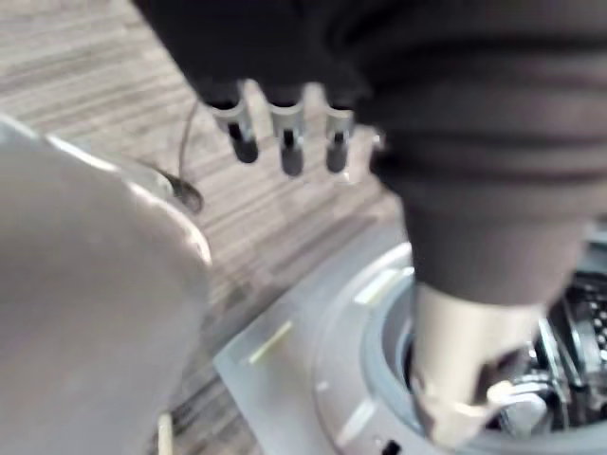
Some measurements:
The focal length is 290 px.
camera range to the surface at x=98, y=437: 14.3 cm.
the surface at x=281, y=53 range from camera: 7.3 cm.
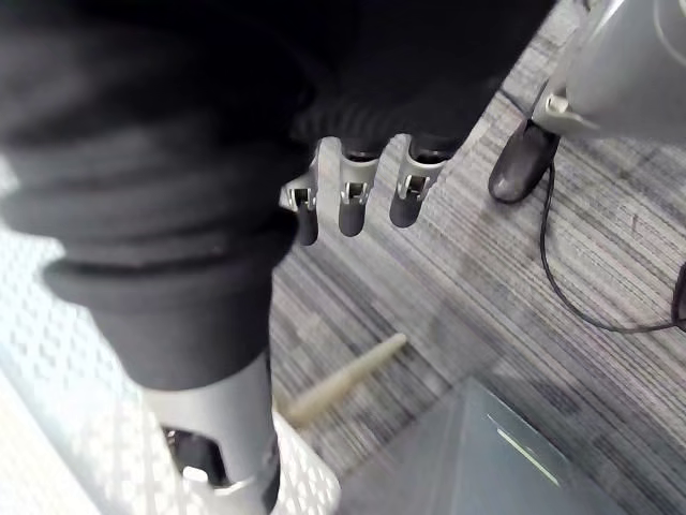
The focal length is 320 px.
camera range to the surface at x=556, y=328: 52.5 cm.
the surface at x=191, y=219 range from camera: 4.9 cm.
